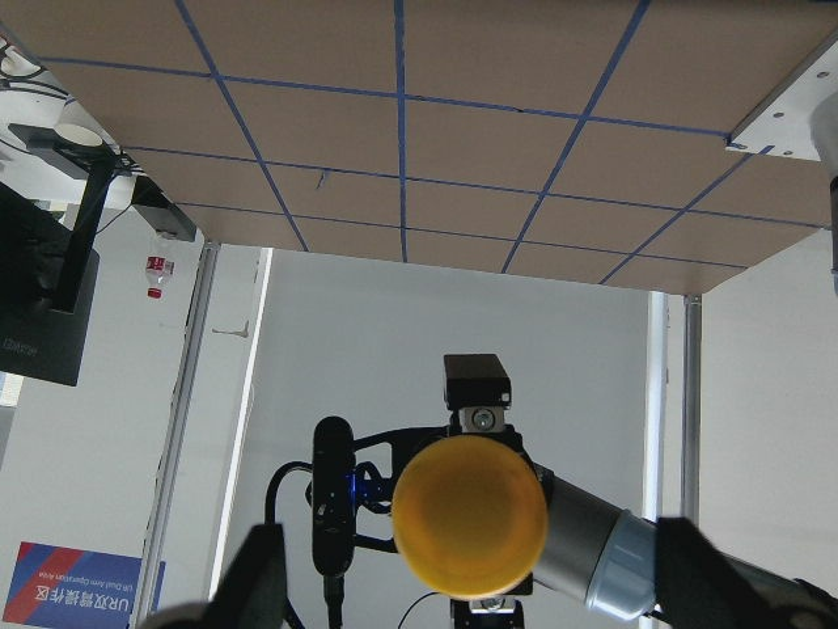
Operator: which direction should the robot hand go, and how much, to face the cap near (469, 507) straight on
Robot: That's 0.0 cm right and 1.0 cm up.
